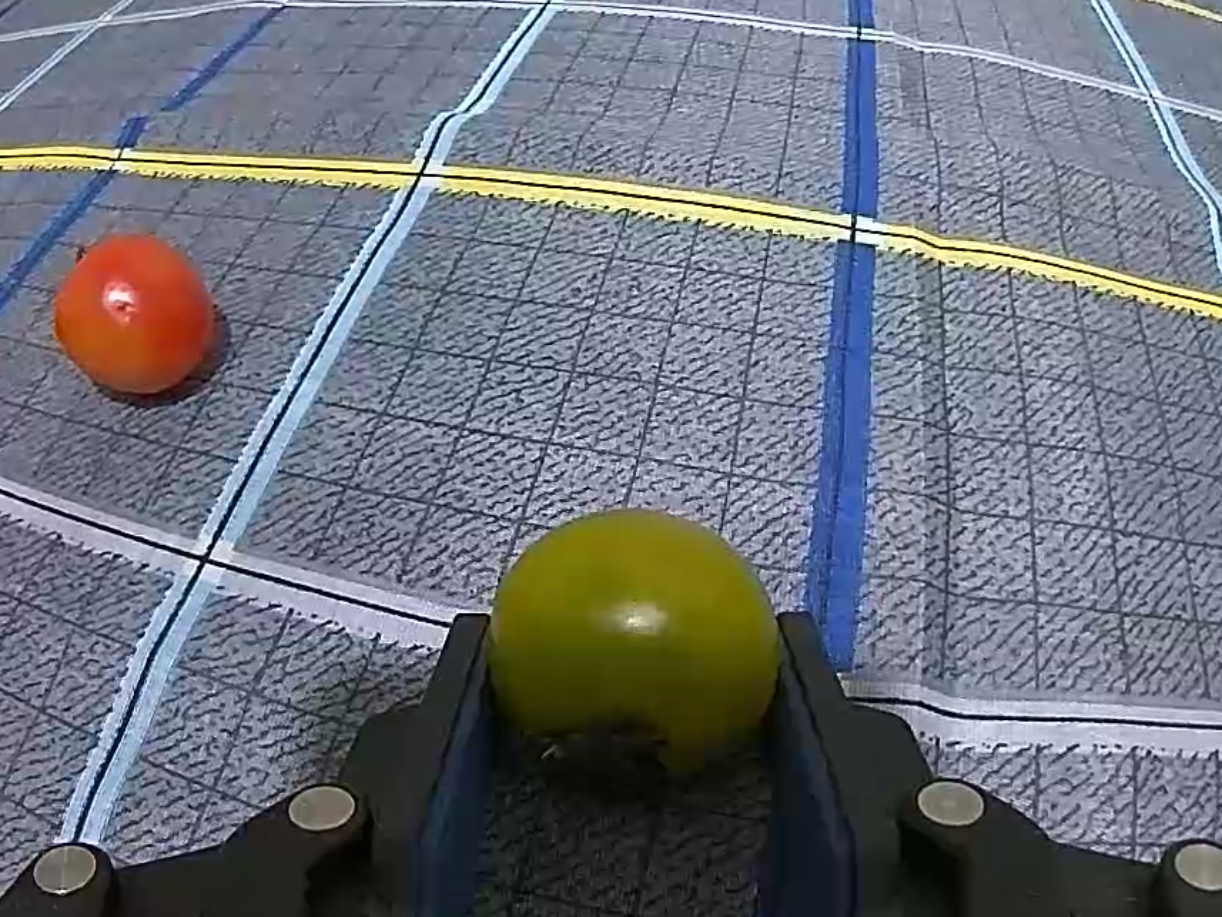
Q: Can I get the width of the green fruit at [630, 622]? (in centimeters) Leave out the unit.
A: 3.5
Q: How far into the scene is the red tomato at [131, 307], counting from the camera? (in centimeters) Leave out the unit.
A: 14.8
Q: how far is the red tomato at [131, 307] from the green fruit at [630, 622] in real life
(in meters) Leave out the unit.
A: 0.116
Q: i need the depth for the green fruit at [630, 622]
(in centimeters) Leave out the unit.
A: 9.7
